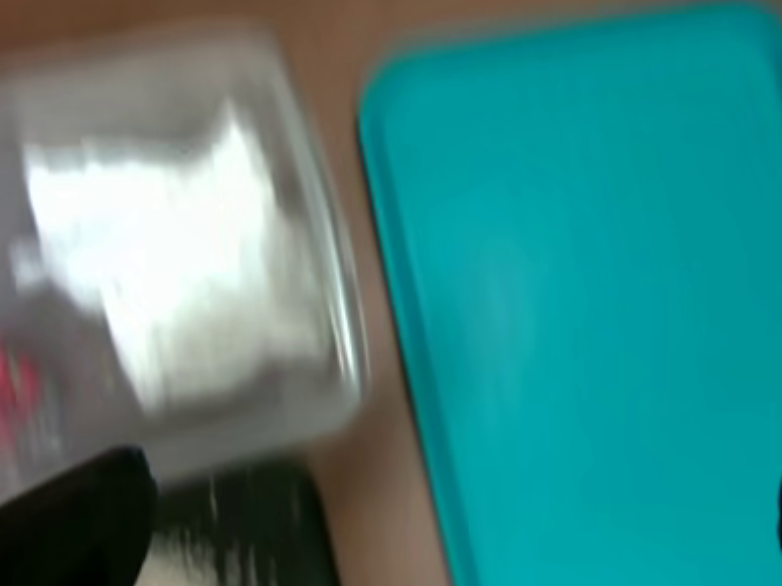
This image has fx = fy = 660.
How much reach is still needed along the approach axis to get level with the teal tray at (641,346)? A rough figure will do.
=> 280 mm
left or right of the jaws: the teal tray at (641,346)
=> right
